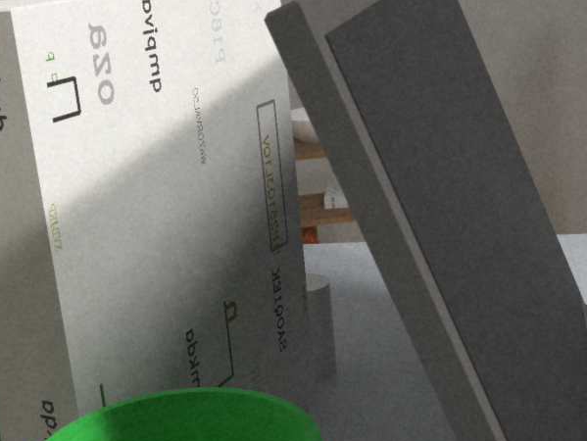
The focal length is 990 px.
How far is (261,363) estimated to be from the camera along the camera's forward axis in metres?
0.454

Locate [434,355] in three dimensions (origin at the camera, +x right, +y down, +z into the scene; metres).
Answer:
(0.030, 0.029, 0.212)

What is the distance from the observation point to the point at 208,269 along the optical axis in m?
0.411

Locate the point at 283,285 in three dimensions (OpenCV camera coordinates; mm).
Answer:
(-5, 31, 469)

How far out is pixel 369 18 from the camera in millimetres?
261

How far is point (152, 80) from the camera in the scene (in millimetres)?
371

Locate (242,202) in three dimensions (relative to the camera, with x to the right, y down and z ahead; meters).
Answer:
(-0.022, -0.008, 0.432)

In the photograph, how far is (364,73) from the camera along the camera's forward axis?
0.745 feet

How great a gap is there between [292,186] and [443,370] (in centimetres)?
26.6

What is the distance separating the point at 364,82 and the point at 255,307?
0.777ft

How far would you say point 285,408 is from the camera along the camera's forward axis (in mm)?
294

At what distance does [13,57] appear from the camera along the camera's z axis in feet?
1.019

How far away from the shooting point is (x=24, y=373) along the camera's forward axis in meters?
0.351

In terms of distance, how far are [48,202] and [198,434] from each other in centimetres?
9.0

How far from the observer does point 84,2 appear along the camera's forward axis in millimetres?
335
